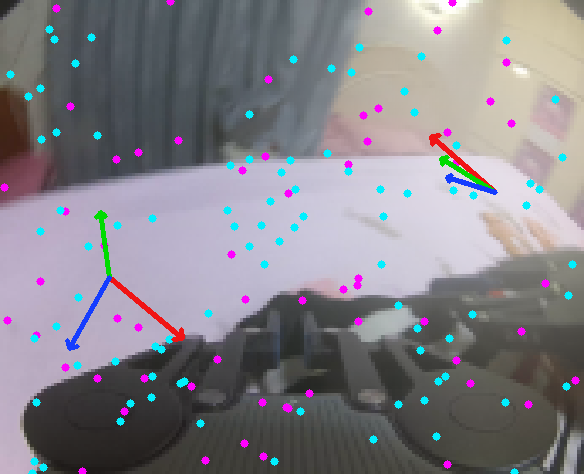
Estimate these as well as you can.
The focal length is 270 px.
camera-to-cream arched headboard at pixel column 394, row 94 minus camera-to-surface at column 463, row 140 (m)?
-0.7
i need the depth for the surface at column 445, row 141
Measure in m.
2.0
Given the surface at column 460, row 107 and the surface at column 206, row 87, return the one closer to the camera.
surface at column 206, row 87
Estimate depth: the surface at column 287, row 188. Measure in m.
0.3
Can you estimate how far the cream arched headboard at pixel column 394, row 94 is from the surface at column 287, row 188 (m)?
1.8
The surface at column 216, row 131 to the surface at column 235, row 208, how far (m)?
1.2
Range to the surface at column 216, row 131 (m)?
1.2
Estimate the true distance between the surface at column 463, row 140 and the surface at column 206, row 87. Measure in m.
2.6
